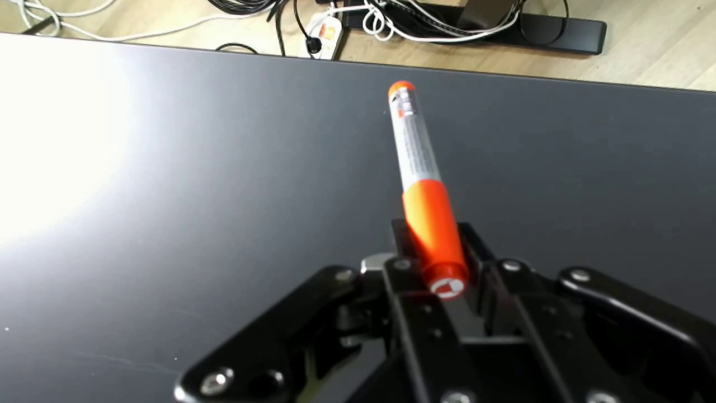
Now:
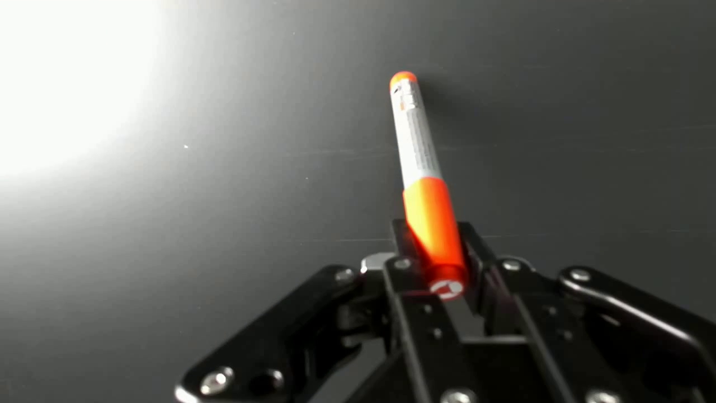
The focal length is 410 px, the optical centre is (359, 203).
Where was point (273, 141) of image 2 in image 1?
[67, 336]
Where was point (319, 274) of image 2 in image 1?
on the gripper
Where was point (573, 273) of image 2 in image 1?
on the gripper
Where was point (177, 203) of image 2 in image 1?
out of view
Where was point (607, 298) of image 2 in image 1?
on the gripper
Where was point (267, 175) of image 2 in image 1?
[59, 359]
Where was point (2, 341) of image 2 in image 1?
out of view
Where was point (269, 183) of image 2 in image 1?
[59, 365]
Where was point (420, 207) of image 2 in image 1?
moved
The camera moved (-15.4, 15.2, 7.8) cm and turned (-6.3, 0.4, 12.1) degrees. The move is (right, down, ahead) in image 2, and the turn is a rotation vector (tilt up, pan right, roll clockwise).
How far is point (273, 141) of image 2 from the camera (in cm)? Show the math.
In image 1: (67, 336)
Lens distortion: small
With the camera's turn undone = (67, 336) rotated by (6.3, -0.4, -12.1) degrees = (102, 344)
Parallax in y = 344 - 141 = 203 px
Pixels from centre = 344 - 203 = 141 px
Depth = (focal length * move down - pixels from centre * move ahead) / parallax = (410 * 15.2 - 141 * 7.8) / 203 = (6232 - 1099.8) / 203 = 5132.2 / 203 = 25.3 cm
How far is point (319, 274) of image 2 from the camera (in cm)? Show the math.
In image 1: it moves with the camera, so can't triangulate
Depth ~ 12.1 cm
